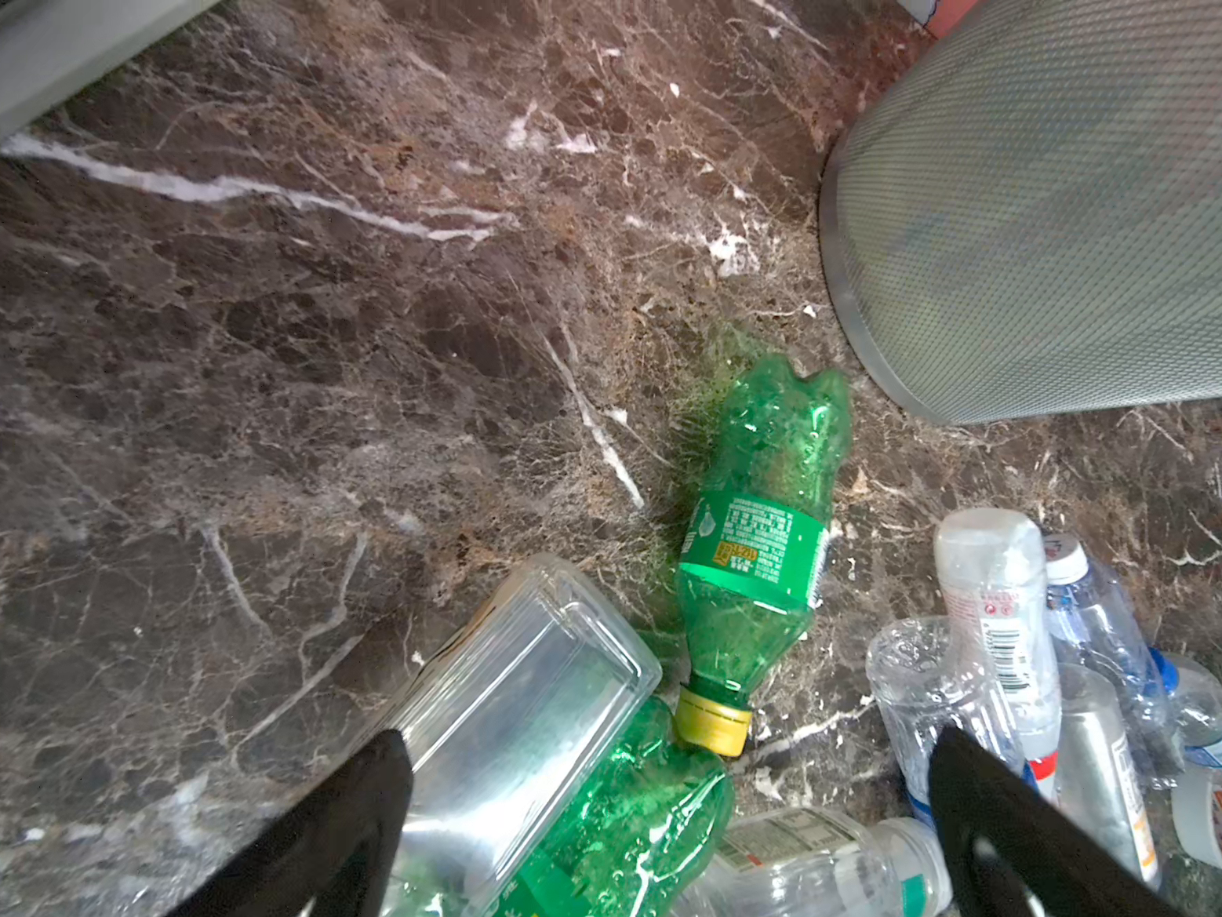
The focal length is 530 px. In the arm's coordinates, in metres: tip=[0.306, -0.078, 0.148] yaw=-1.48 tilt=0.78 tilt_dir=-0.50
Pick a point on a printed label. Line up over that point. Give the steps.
Printed label: at (766, 841)
Spot straight below the gripper: (529, 666)
Error right in the picture ≈ 0.110 m
Error up in the picture ≈ -0.082 m
Picture right, in the arm's axes = (cos(yaw), sin(yaw)) = (cos(-1.48), sin(-1.48)) = (0.091, -0.996)
Picture up, in the arm's axes = (-sin(yaw), cos(yaw)) = (0.996, 0.091)
Move = error right × picture right + error up × picture up = 0.110 × (0.091, -0.996) + (-0.082) × (0.996, 0.091) = (-0.072, -0.117) m
New position = tip + move = (0.306, -0.078) + (-0.072, -0.117) = (0.234, -0.195) m
Length of the move = √((-0.072)² + (-0.117)²) = 0.137 m
Lined up before moving (within 0.02 m)? 0.137 ≥ 0.02, so no
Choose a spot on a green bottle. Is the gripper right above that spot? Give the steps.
Green bottle: at (755, 540)
Spot straight below the gripper: (529, 666)
Error right in the picture ≈ 0.090 m
Error up in the picture ≈ 0.037 m
Picture right, in the arm's axes = (cos(yaw), sin(yaw)) = (cos(-1.48), sin(-1.48)) = (0.091, -0.996)
Picture up, in the arm's axes = (-sin(yaw), cos(yaw)) = (0.996, 0.091)
Move = error right × picture right + error up × picture up = 0.090 × (0.091, -0.996) + 0.037 × (0.996, 0.091) = (0.045, -0.086) m
New position = tip + move = (0.306, -0.078) + (0.045, -0.086) = (0.351, -0.164) m
Length of the move = √(0.045² + (-0.086)²) = 0.097 m
Lined up (within 0.02 m)? 0.097 ≥ 0.02, so no
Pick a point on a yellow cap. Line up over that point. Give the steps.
Yellow cap: at (708, 723)
Spot straight below the gripper: (529, 666)
Error right in the picture ≈ 0.077 m
Error up in the picture ≈ -0.030 m
Picture right, in the arm's axes = (cos(yaw), sin(yaw)) = (cos(-1.48), sin(-1.48)) = (0.091, -0.996)
Picture up, in the arm's axes = (-sin(yaw), cos(yaw)) = (0.996, 0.091)
Move = error right × picture right + error up × picture up = 0.077 × (0.091, -0.996) + (-0.030) × (0.996, 0.091) = (-0.023, -0.079) m
New position = tip + move = (0.306, -0.078) + (-0.023, -0.079) = (0.283, -0.157) m
Length of the move = √((-0.023)² + (-0.079)²) = 0.082 m
Lined up before moving (within 0.02 m)? 0.082 ≥ 0.02, so no
